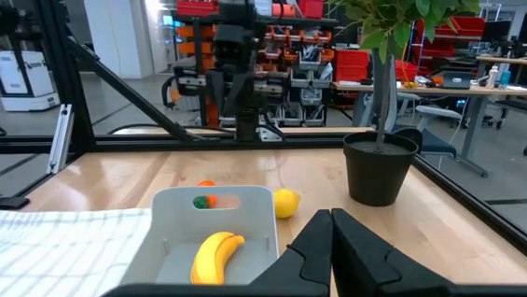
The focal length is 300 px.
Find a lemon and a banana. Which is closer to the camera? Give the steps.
Lemon: pixel (286, 199), depth ≈ 44.0 cm
Banana: pixel (220, 244), depth ≈ 34.0 cm
Compare the depths: 34.0 < 44.0
Closer: banana
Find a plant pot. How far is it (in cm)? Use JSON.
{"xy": [376, 169], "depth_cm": 45.9}
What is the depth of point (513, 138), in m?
4.142
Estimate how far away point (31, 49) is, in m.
3.356
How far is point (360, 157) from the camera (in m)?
0.462
